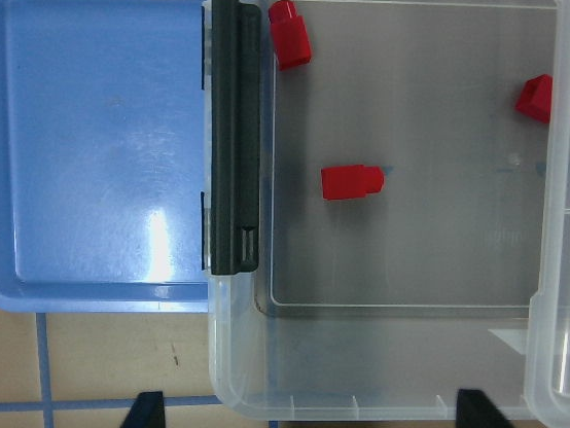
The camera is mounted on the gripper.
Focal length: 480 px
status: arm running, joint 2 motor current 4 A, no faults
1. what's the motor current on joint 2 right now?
the joint 2 motor current is 4 A.
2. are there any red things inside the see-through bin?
yes, there are some red pieces in the bin.
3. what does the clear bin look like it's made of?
it looks like it's made of clear plastic.
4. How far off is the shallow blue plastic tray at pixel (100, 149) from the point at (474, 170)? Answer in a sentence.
Taking depth into account, the point at (474, 170) and the shallow blue plastic tray at pixel (100, 149) are 38.1 cm apart.
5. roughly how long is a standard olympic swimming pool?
50 metres
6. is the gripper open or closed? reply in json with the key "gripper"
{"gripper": "open"}
